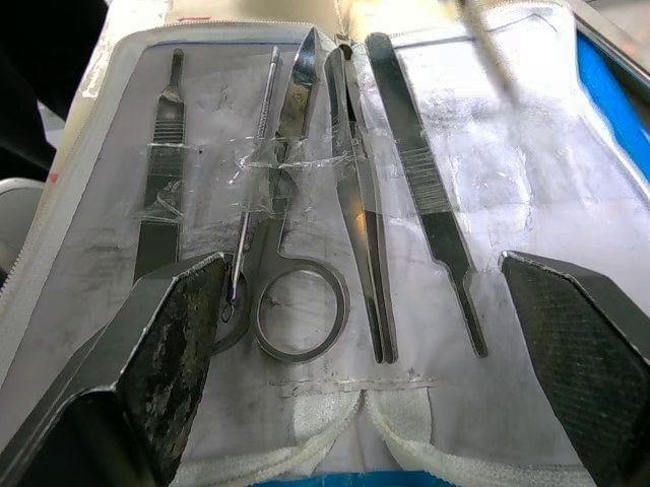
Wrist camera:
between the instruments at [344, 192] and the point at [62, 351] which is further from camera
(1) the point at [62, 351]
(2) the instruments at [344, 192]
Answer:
2
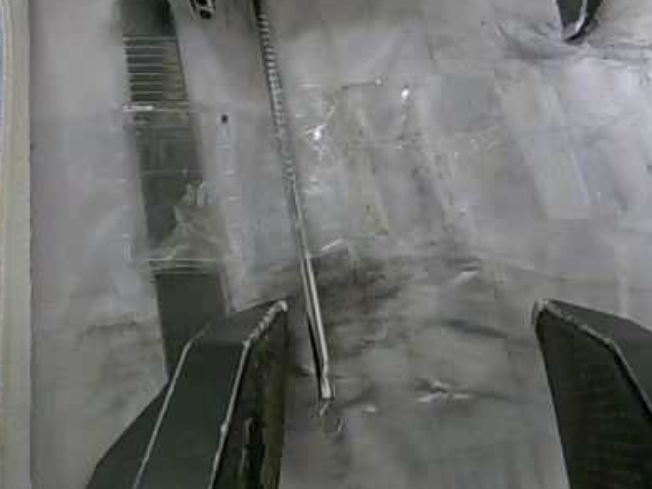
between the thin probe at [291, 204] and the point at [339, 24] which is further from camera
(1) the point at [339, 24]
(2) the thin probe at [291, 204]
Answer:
1
